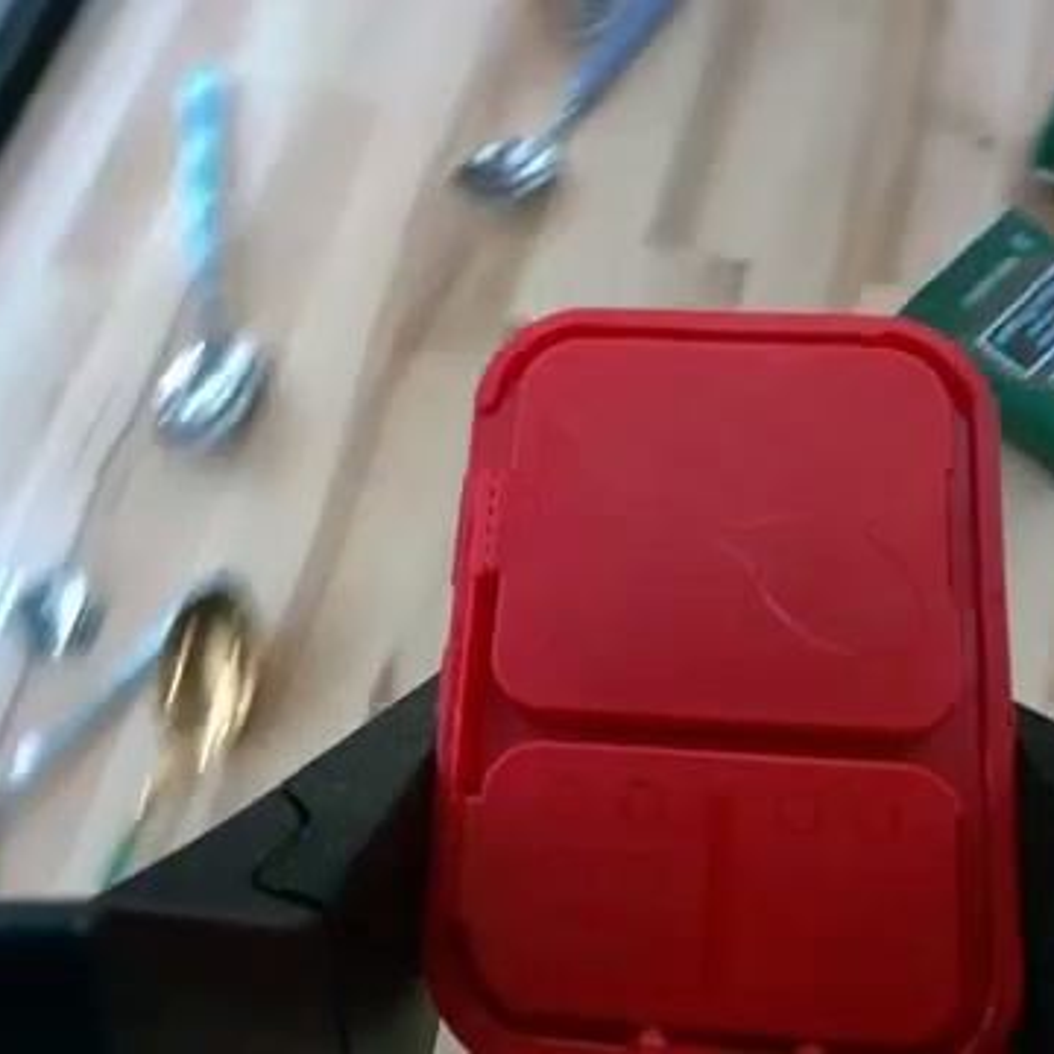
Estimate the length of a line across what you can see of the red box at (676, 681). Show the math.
True span ≈ 4.5 cm
Endpoints: (447, 683), (1006, 679)
Span in pixels = √((1006 − 447)² + (683 − 679)²) = 559 px
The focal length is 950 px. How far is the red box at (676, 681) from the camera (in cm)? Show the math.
Distance from the camera = focal length × true span ÷ span in pixels = 950 × 4.5 ÷ 559 = 7.6 cm
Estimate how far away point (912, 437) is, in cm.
7.9
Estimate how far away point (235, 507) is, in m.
0.372
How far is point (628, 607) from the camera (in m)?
0.077
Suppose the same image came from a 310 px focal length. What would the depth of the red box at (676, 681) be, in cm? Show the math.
Distance from the camera = focal length × true span ÷ span in pixels = 310 × 4.5 ÷ 559 = 2.5 cm
